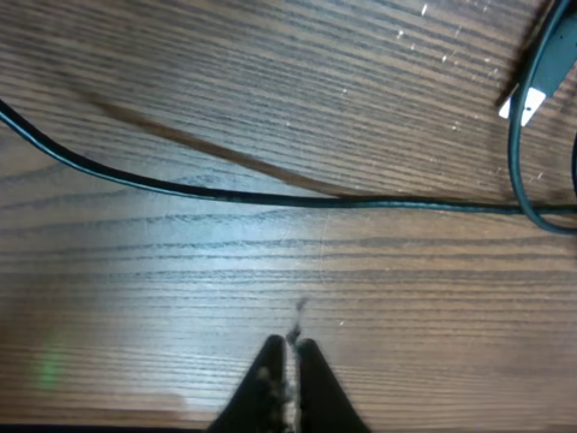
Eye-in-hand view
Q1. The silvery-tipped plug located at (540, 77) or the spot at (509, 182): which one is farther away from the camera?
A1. the spot at (509, 182)

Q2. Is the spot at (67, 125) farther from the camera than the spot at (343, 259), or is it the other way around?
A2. the spot at (343, 259)

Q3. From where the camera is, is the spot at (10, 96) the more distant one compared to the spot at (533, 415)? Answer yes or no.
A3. no

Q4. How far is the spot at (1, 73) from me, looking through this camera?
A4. approximately 13.3 cm

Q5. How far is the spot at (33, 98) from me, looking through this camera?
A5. approximately 13.8 cm

